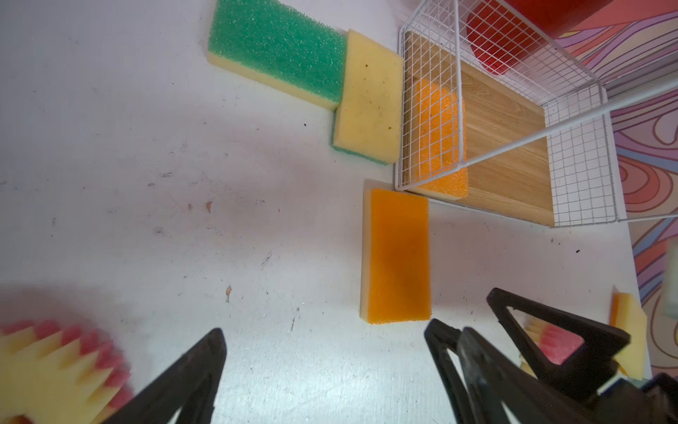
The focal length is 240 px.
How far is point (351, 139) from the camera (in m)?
0.22
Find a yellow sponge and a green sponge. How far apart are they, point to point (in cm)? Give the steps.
Yellow sponge: at (368, 121), depth ≈ 23.4 cm
Green sponge: at (269, 43), depth ≈ 20.2 cm
Offset across the image ≈ 10.2 cm
Depth offset = 23.4 − 20.2 = 3.2 cm
Total distance = √(offset across the image² + depth offset²) = √(10.2² + 3.2²) = 10.7 cm
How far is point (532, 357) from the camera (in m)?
0.18
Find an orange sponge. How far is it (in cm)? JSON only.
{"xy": [434, 102], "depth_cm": 25.9}
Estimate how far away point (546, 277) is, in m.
0.36
